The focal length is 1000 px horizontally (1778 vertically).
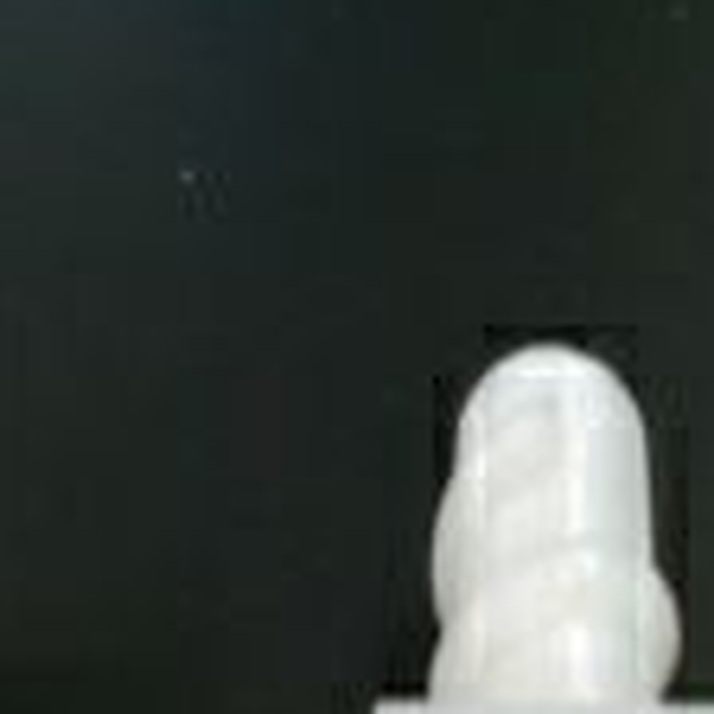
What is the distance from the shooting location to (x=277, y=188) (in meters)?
0.148

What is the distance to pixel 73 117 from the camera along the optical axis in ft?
0.528

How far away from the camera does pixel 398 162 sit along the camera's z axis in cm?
14.6

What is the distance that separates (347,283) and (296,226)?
1.0 cm

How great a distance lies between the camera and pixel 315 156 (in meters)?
0.149

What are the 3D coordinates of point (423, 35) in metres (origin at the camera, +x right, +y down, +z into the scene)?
(0.010, -0.028, 0.155)

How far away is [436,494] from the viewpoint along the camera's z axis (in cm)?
12.4

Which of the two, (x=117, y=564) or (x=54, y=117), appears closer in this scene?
(x=117, y=564)

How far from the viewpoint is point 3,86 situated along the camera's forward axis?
0.166m

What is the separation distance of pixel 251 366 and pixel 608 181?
0.051 m

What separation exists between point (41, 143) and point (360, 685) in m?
0.075

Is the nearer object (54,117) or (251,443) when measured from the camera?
(251,443)

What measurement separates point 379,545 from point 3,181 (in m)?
0.070

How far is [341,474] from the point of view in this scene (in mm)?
127

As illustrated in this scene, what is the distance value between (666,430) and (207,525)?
0.189 ft

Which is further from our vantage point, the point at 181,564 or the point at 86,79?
the point at 86,79

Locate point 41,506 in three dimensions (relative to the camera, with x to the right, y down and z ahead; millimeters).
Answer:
(-39, 11, 134)

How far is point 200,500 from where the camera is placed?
13.0cm

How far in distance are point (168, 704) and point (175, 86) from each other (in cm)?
6.1

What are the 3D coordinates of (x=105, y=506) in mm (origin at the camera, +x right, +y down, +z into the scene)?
(-31, 11, 132)

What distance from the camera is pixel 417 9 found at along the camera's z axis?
158mm
